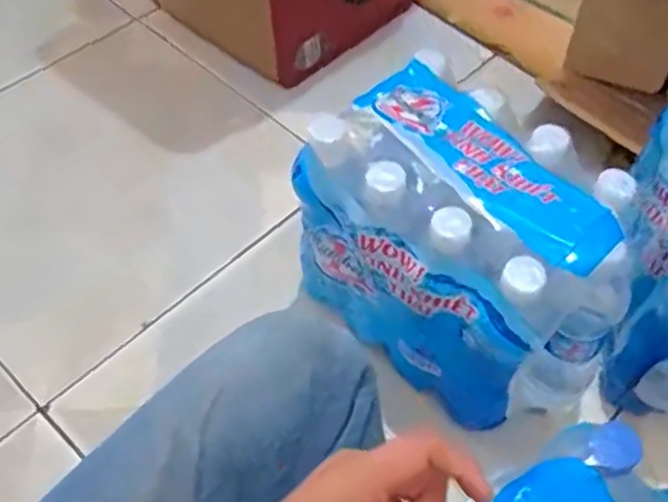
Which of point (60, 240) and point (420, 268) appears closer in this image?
point (420, 268)

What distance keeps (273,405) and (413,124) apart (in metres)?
0.239

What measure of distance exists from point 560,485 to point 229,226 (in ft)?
1.940

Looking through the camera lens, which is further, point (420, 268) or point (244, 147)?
point (244, 147)

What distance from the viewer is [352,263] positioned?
1.866 ft

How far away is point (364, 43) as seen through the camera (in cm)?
91.4

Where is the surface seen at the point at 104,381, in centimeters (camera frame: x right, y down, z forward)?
(-21.8, 12.5, 65.3)

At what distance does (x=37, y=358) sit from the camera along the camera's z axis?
80.4cm

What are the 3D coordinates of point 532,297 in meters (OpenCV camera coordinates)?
(0.137, 0.032, 0.439)

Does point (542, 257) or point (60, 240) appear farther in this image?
point (60, 240)

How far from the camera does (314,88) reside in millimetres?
901

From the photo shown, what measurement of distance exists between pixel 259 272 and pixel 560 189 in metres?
0.346

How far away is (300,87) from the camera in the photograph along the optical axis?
89.4 cm

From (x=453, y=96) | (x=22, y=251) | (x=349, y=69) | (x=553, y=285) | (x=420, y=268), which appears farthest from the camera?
(x=349, y=69)

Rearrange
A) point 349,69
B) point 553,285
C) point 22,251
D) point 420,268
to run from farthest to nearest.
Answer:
point 349,69
point 22,251
point 420,268
point 553,285

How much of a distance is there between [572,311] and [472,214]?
0.330 feet

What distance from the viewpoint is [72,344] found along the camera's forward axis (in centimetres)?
81.4

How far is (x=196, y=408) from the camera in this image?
0.476 metres

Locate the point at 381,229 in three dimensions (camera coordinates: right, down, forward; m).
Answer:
(0.037, -0.016, 0.502)

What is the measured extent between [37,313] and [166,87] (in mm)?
348

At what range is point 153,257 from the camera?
0.848 meters

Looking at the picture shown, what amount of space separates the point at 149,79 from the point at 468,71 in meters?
0.441

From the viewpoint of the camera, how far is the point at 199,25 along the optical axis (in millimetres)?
1072
